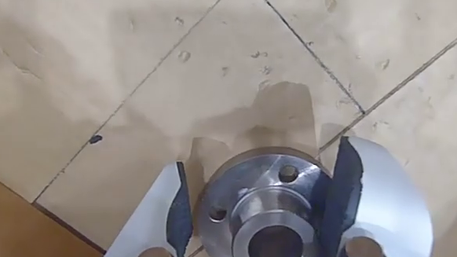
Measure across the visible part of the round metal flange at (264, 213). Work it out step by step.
Actual size ~ 3.8 cm
Edges: (199, 201), (312, 222)
Size in the image = sqrt((312 - 199)**2 + (222 - 201)**2) = 115 px
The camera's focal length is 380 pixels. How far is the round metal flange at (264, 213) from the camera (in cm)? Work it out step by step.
Depth = focal length * actual size / size in the image = 380 * 3.8 / 115 = 12.6 cm
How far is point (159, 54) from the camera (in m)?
0.118
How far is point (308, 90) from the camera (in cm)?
12.6
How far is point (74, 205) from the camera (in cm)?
14.0
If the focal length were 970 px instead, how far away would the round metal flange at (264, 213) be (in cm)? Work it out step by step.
Depth = focal length * actual size / size in the image = 970 * 3.8 / 115 = 32.1 cm
